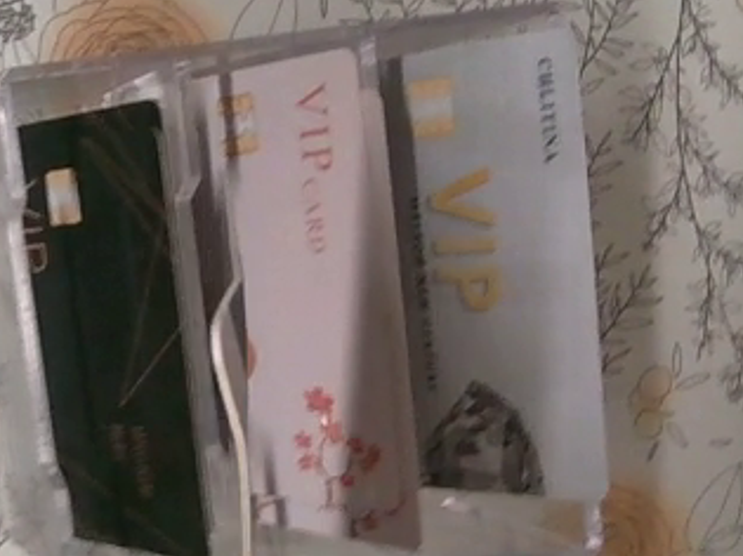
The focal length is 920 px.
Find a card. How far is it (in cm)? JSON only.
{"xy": [95, 180], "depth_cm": 18.1}
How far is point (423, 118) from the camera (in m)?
0.174
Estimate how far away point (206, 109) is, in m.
0.176
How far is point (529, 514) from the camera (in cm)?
17.5
